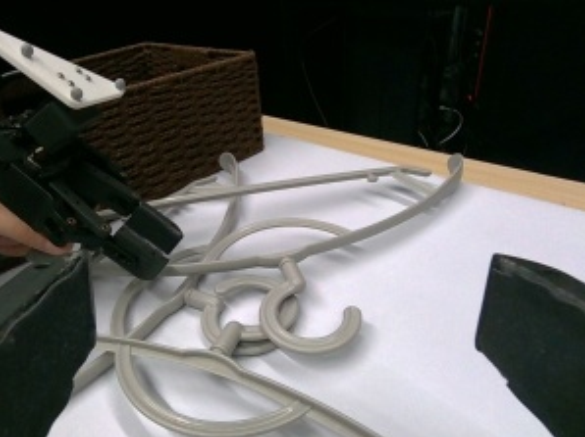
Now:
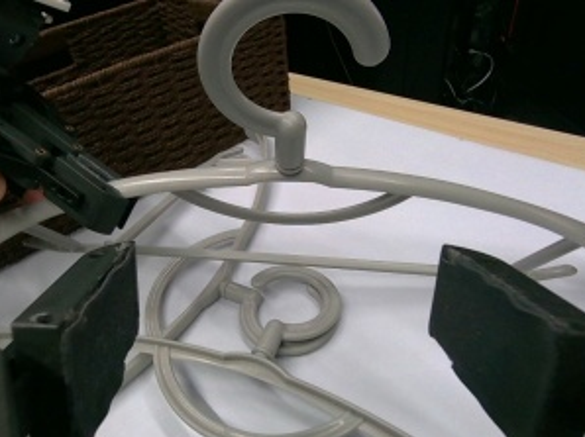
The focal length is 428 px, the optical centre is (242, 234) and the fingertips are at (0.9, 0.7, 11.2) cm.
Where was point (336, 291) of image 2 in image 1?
[295, 299]
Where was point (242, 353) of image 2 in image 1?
[200, 350]
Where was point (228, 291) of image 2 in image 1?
[193, 298]
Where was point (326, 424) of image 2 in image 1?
[275, 412]
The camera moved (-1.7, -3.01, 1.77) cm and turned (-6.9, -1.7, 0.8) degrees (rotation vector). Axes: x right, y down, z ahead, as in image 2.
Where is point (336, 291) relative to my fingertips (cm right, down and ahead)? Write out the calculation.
In image 1: (295, 299)
Lens distortion: small
Corrected for the turn = (295, 299) rotated by (6.9, 1.7, -0.8) degrees = (308, 246)
Disparity in y = 246 - 291 = -45 px
Pixels from centre = 246 - 234 = 12 px
Depth = (focal length * move down - pixels from centre * move ahead) / disparity = (428 * (-3.01) - 12 * 1.77) / (-45) = (-1288.28 - 21.24) / (-45) = -1309.52 / (-45) = 29.1 cm
Right of the camera = (x - centre x) * depth / focal length = (336 - 242) * 29.1 / 428 = 6.4 cm
Down from the camera = (y - centre y) * depth / focal length = (291 - 234) * 29.1 / 428 = 3.9 cm
Offset = (right, down, depth) - fingertips = (6.4, 3.9, 29.1) - (0.9, 0.7, 11.2) = (5.5, 3.2, 17.9) cm
Between the fingers? no
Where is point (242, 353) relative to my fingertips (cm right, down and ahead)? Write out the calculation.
In image 1: (200, 350)
Lens distortion: small
Corrected for the turn = (200, 350) rotated by (6.9, 1.7, -0.8) degrees = (215, 296)
Disparity in y = 296 - 353 = -57 px
Pixels from centre = 296 - 234 = 62 px
Depth = (focal length * move down - pixels from centre * move ahead) / disparity = (428 * (-3.01) - 62 * 1.77) / (-57) = (-1288.28 - 109.74) / (-57) = -1398.02 / (-57) = 24.5 cm
Right of the camera = (x - centre x) * depth / focal length = (242 - 242) * 24.5 / 428 = 0.0 cm
Down from the camera = (y - centre y) * depth / focal length = (353 - 234) * 24.5 / 428 = 6.8 cm
Offset = (right, down, depth) - fingertips = (0.0, 6.8, 24.5) - (0.9, 0.7, 11.2) = (-0.9, 6.1, 13.3) cm
Between the fingers? no
